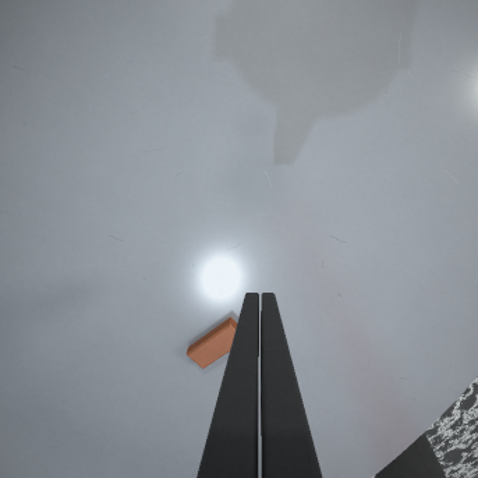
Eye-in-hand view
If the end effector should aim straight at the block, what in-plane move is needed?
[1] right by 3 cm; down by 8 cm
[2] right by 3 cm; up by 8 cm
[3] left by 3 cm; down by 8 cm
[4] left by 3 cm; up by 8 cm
[3] left by 3 cm; down by 8 cm
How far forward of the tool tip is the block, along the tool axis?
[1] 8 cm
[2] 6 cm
[1] 8 cm
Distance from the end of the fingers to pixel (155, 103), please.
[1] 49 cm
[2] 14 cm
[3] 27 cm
[2] 14 cm
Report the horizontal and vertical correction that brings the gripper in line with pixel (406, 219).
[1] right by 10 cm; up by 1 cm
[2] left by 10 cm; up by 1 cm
[1] right by 10 cm; up by 1 cm
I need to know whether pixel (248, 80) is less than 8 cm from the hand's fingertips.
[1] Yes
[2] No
[2] No
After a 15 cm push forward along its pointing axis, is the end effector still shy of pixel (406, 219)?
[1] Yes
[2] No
[2] No
